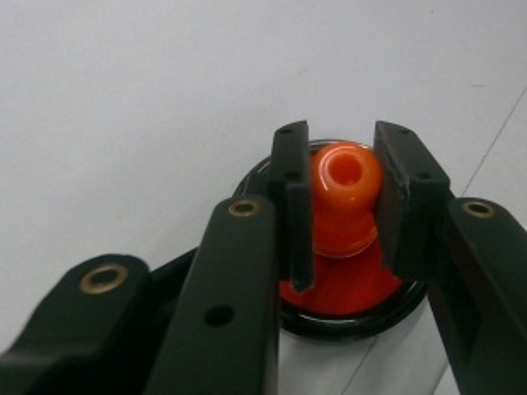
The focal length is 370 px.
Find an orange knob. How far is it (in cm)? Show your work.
Location: (347, 169)
Opposite edges: (347, 143), (347, 256)
Size in the image = 256 - 143 = 113 px
Physical size ~ 3.0 cm
Depth = focal length * physical size / size in the image = 370 * 3.0 / 113 = 9.8 cm
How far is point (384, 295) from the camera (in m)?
0.104
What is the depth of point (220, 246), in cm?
6.1
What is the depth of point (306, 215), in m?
0.076
